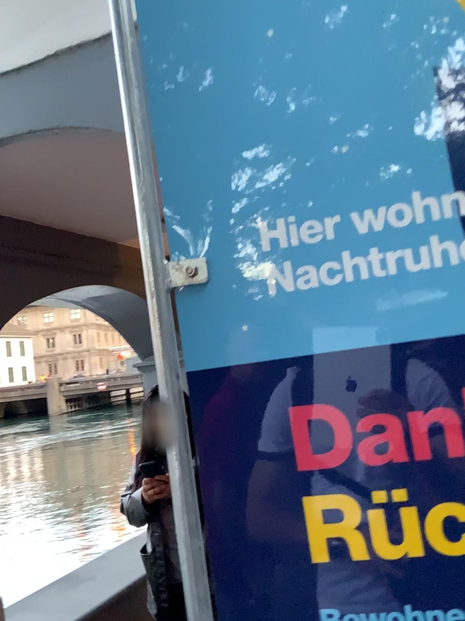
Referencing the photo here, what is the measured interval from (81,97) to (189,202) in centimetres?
99

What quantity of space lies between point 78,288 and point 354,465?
220 cm

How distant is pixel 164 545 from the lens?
2.48 meters

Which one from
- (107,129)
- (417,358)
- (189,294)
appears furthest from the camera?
(107,129)

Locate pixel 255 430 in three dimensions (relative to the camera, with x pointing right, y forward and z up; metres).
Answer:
(0.03, 0.76, -0.13)

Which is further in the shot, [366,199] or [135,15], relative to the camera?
[135,15]

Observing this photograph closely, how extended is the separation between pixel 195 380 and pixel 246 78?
351mm

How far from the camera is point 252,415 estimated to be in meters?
0.76

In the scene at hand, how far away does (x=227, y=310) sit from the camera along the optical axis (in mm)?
769

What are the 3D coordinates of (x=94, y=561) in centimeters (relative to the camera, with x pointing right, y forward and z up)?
(-61, 299, -111)

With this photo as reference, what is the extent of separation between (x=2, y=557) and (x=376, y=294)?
2.81 metres

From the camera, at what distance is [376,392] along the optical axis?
2.39 feet

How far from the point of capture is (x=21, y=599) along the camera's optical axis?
8.54ft

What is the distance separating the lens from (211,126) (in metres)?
0.78

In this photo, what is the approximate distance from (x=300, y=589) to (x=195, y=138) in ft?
1.69

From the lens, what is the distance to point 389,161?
74 centimetres

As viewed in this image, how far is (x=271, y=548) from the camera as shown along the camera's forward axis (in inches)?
29.4

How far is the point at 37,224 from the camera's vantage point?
8.47 ft

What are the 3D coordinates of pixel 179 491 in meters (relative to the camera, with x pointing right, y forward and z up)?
(-0.06, 0.78, -0.21)

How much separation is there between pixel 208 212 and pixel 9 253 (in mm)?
1858

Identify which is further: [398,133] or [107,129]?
[107,129]

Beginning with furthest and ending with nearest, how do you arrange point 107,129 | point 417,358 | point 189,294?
1. point 107,129
2. point 189,294
3. point 417,358
